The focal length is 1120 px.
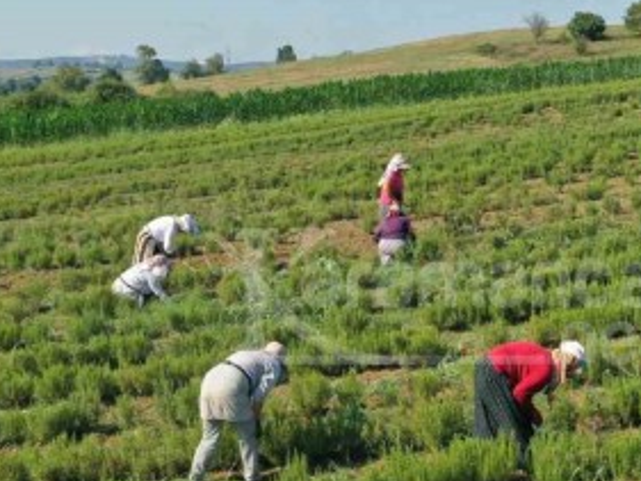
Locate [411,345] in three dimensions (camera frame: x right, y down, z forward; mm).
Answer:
(802, 922, 9787)

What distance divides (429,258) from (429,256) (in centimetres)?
11

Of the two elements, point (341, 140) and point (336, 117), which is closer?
point (341, 140)

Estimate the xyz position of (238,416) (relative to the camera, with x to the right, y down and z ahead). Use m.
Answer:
(-0.51, 1.09, 6.99)

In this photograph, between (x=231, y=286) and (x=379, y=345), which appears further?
(x=231, y=286)

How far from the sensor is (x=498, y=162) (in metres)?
22.1

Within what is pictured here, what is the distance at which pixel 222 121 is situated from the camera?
44.5 meters

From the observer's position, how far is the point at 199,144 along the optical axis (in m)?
33.7

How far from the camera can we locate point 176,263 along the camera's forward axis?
15521 millimetres

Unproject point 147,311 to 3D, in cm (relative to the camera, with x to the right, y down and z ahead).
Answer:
(-187, 77, 1239)

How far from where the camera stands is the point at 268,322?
11243 mm

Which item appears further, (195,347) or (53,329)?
(53,329)

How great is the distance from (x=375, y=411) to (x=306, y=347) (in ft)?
6.43

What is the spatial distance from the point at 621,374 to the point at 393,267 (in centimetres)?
540

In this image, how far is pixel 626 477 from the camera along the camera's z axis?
20.7ft

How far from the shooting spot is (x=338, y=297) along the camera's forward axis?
40.0ft

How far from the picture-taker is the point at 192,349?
10.5 m

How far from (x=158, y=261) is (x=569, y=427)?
6.59 meters

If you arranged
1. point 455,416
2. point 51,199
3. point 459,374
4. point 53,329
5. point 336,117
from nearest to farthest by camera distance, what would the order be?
point 455,416 < point 459,374 < point 53,329 < point 51,199 < point 336,117

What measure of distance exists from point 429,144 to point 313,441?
20.8 meters

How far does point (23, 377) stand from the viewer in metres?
9.82

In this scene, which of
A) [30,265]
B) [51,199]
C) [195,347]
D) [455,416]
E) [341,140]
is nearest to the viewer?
[455,416]

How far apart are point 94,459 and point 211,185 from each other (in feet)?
53.1
